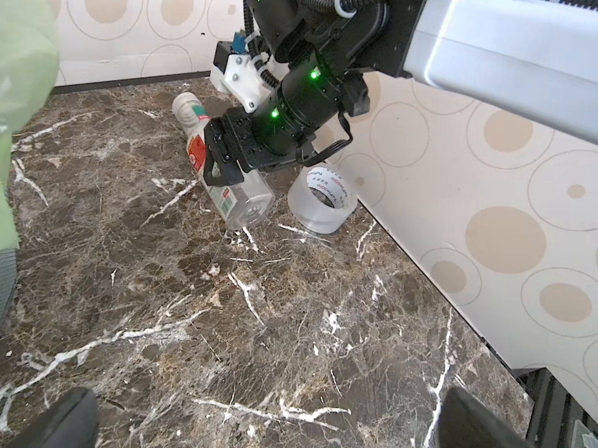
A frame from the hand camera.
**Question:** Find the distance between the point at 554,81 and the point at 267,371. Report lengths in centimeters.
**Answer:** 32.6 cm

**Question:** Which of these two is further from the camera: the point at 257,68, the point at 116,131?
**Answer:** The point at 116,131

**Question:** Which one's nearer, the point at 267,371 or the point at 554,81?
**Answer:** The point at 554,81

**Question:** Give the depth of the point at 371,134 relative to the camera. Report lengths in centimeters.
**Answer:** 64.2 cm

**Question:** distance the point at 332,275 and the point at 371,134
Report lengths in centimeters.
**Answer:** 28.1 cm

